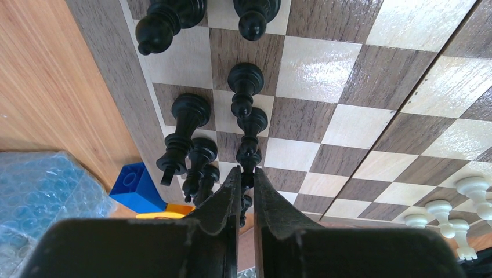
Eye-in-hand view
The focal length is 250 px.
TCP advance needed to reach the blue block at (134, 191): 1.7 centimeters
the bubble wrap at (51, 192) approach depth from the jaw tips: 1.8 centimeters
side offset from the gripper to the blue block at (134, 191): left 9.5 centimeters
